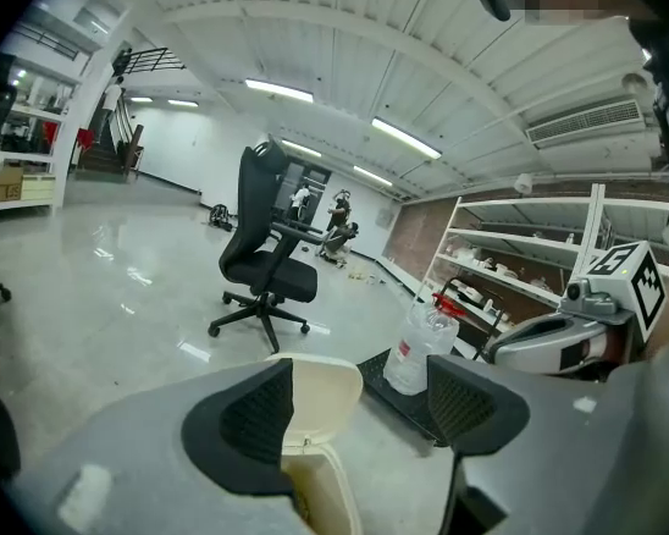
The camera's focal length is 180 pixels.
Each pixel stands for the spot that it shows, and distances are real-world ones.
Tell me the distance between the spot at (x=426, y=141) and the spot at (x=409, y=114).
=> 0.71 metres.
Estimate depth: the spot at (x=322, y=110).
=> 2.98 metres.
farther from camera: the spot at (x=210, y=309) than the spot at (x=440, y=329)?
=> Yes.
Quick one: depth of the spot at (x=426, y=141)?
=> 2.71 metres.
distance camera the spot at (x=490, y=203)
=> 1.74 metres.
